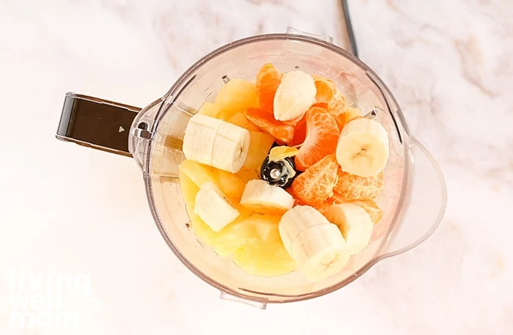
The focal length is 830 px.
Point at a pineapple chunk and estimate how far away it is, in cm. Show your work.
Location: (215, 177)
Opposite edges: (180, 163), (243, 190)
Size in the image = sqrt((243 - 180)**2 + (190 - 163)**2) = 69 px
Real size ~ 4.5 cm
Distance from the camera = focal length * real size / size in the image = 830 * 4.5 / 69 = 54.1 cm
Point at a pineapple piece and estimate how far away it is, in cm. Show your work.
Location: (225, 234)
Opposite edges: (194, 233), (252, 234)
Size in the image = sqrt((252 - 194)**2 + (234 - 233)**2) = 58 px
Real size ~ 3.7 cm
Distance from the camera = focal length * real size / size in the image = 830 * 3.7 / 58 = 52.9 cm
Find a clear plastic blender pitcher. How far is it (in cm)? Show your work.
Location: (201, 85)
Opposite edges: (63, 117), (444, 196)
Size in the image = sqrt((444 - 63)**2 + (196 - 117)**2) = 389 px
Real size ~ 26.1 cm
Distance from the camera = focal length * real size / size in the image = 830 * 26.1 / 389 = 55.7 cm
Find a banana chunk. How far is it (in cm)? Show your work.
Location: (313, 243)
Opposite edges: (288, 210), (336, 273)
Size in the image = sqrt((336 - 288)**2 + (273 - 210)**2) = 79 px
Real size ~ 4.8 cm
Distance from the camera = focal length * real size / size in the image = 830 * 4.8 / 79 = 50.4 cm
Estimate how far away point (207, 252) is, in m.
0.57
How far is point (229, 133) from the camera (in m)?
0.52
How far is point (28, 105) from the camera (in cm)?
63.6
